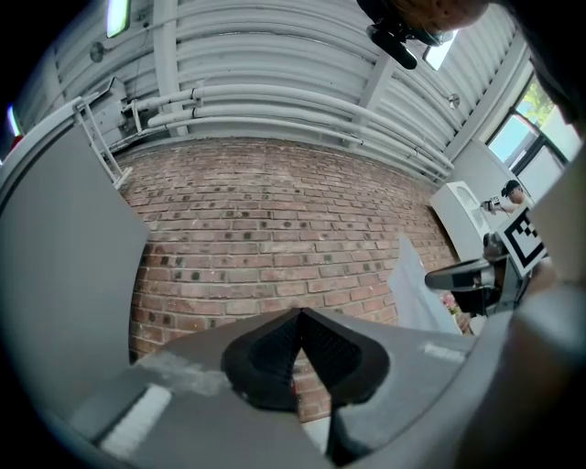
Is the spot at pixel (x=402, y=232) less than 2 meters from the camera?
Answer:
Yes
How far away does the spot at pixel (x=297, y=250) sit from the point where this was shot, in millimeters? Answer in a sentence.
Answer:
The camera is separated from the spot at pixel (x=297, y=250) by 588 millimeters.
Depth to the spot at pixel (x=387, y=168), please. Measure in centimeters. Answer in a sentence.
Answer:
The distance between the lens and the spot at pixel (x=387, y=168) is 130.5 centimeters.
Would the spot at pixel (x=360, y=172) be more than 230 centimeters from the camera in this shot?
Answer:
No
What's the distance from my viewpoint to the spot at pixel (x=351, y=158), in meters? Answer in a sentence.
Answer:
The spot at pixel (x=351, y=158) sits 1.191 meters from the camera.
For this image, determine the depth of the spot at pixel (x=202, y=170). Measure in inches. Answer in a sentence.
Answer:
From the viewpoint of this photo, the spot at pixel (x=202, y=170) is 29.0 inches away.
